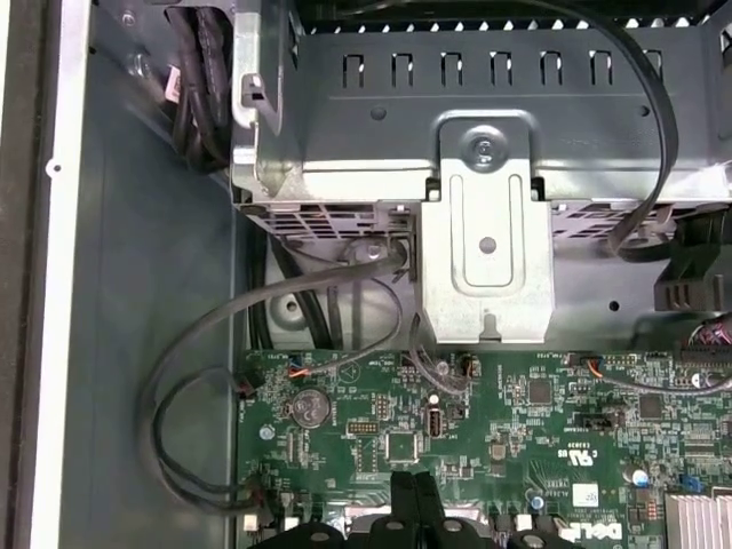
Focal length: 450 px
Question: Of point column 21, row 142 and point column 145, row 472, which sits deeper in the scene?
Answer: point column 145, row 472

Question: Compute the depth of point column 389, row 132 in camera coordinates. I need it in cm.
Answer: 17

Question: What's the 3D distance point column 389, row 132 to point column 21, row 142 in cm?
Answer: 11

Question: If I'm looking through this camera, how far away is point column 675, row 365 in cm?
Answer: 24

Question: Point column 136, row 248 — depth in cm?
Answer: 15

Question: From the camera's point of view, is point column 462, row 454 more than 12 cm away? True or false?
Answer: true

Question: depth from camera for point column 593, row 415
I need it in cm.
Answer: 24

